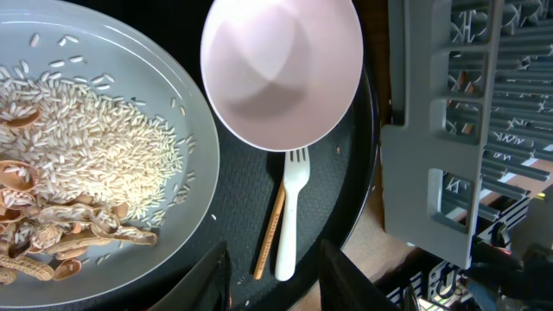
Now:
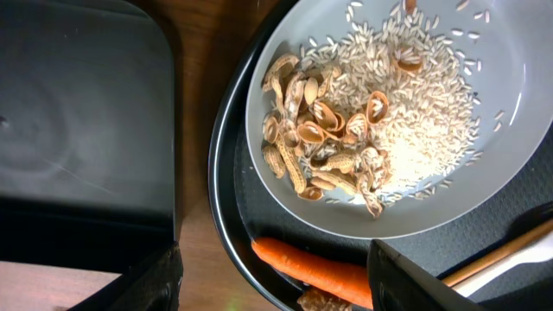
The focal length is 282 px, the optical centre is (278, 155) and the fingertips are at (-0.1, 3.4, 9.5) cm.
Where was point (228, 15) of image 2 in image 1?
out of view
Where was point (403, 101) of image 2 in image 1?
[48, 151]
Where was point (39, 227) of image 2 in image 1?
out of view
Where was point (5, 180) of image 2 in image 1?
out of view
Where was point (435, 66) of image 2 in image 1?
[60, 103]
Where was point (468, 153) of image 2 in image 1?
[181, 143]
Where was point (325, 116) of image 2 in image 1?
out of view
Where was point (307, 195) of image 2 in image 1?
[67, 272]
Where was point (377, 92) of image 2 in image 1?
[3, 162]
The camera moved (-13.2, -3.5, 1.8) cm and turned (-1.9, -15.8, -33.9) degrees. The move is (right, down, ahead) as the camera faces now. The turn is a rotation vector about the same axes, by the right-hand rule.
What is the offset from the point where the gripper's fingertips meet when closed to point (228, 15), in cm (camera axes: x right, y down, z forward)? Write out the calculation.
Same point in image 1: out of view, so can't triangulate
Estimated depth ~ 17.1 cm
Right of the camera = (x - centre x) * depth / focal length = (228 - 278) * 17.1 / 282 = -3.0 cm
Down from the camera = (y - centre y) * depth / focal length = (15 - 155) * 17.1 / 282 = -8.5 cm
From the fingertips = (right, down, depth) - fingertips = (-3.0, -8.5, 17.1) - (-0.1, 3.4, 9.5) = (-2.9, -11.9, 7.6) cm
Is that point where the fingertips would close? no
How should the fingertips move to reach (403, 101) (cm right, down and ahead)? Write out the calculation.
Same point in image 1: (48, 151)
Lens distortion: small
Corrected for the turn = (48, 151) rotated by (1.9, 15.8, 33.9) degrees = (187, 54)
Disparity in x = 187 - 403 = -216 px
Pixels from centre = 187 - 278 = -91 px
Depth = (focal length * move right - pixels from centre * move ahead) / disparity = (282 * (-13.2) - (-91) * 1.8) / (-216) = (-3722.4 - (-163.8)) / (-216) = -3558.6 / (-216) = 16.5 cm
Right of the camera = (x - centre x) * depth / focal length = (403 - 278) * 16.5 / 282 = 7.3 cm
Down from the camera = (y - centre y) * depth / focal length = (101 - 155) * 16.5 / 282 = -3.2 cm
From the fingertips = (right, down, depth) - fingertips = (7.3, -3.2, 16.5) - (-0.1, 3.4, 9.5) = (7.4, -6.6, 7.0) cm
Is that point where the fingertips would close? no
